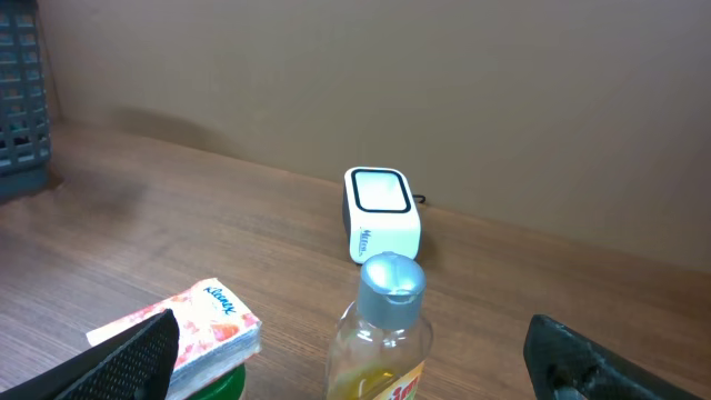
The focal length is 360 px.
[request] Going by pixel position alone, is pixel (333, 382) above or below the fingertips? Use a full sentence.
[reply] Pixel (333, 382) appears below the fingertips in the frame.
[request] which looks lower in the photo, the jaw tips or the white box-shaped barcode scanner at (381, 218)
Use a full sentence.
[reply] In the photo, the jaw tips appear lower than the white box-shaped barcode scanner at (381, 218).
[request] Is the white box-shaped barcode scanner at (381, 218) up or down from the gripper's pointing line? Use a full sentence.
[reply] In the end effector's frame, pointing straight at the white box-shaped barcode scanner at (381, 218) requires the gripper to move down.
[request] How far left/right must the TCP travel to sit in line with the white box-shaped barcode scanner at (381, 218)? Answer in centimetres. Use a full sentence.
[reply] I need to move sideways to line up with the white box-shaped barcode scanner at (381, 218), and the move is 3.4 centimetres to the right.
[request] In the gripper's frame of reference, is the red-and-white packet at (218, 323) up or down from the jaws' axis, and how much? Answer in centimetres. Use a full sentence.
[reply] The TCP, moving up or down in the gripper frame to center on the red-and-white packet at (218, 323), needs to go 7.4 centimetres down.
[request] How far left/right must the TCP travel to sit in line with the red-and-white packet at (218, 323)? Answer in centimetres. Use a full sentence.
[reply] I need to move sideways to line up with the red-and-white packet at (218, 323), and the move is 7.4 centimetres to the left.
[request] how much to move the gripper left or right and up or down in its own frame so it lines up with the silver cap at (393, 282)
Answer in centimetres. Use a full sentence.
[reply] The in-plane displacement from the gripper axis to the silver cap at (393, 282) amounts to 1.9 centimetres to the right and 3.3 centimetres down.
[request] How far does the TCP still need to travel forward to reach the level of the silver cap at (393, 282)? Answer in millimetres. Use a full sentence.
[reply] Depth-wise, along the approach, the silver cap at (393, 282) lies in front of the fingers by 64 millimetres.
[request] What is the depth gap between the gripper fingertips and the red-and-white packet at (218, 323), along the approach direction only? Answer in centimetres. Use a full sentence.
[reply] Measured along the approach axis, the fingertips are short of the red-and-white packet at (218, 323) by 7.9 centimetres.
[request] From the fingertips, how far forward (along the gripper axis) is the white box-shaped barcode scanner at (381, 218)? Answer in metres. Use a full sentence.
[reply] Moving straight along its axis, the tool tip reaches the level of the white box-shaped barcode scanner at (381, 218) after 0.324 metres.
